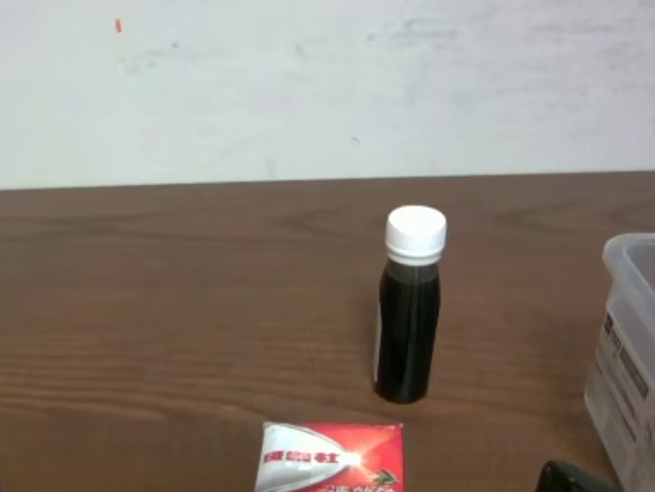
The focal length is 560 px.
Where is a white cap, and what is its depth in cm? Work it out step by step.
Position in the image: (415, 223)
Edges: (386, 235), (444, 235)
Apparent size = 444 - 386 = 58 px
True size: about 2.9 cm
Depth = focal length * true size / apparent size = 560 * 2.9 / 58 = 28.0 cm
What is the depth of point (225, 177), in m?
0.61
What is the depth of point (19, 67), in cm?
57.0
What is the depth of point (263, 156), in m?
0.60
